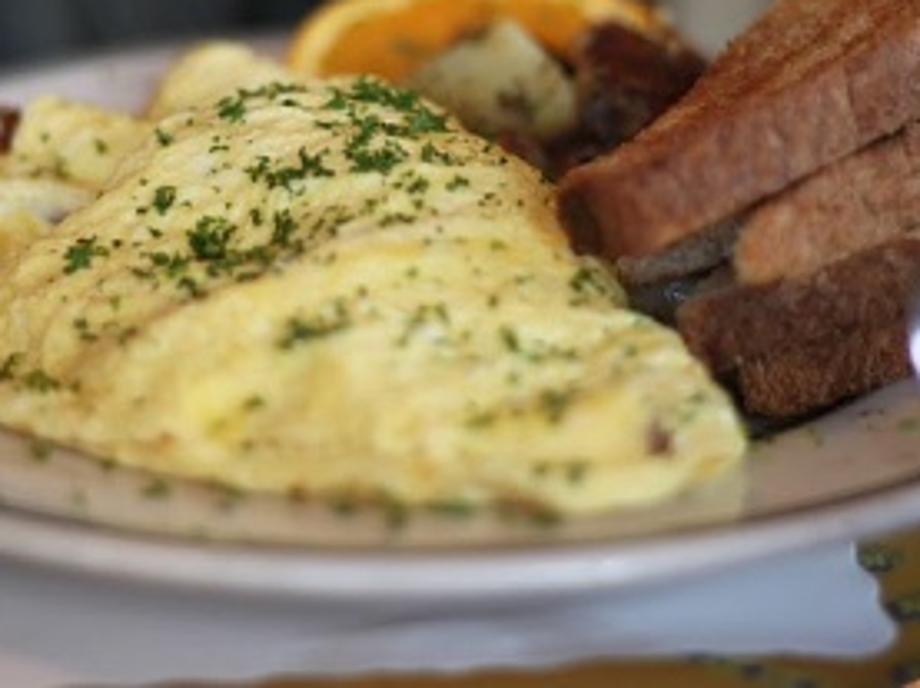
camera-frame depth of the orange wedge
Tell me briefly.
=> The orange wedge sits about 0.867 meters away.
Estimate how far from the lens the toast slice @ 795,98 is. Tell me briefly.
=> Looks like 0.646 meters.
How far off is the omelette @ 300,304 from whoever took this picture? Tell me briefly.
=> The omelette @ 300,304 sits about 0.616 meters away.
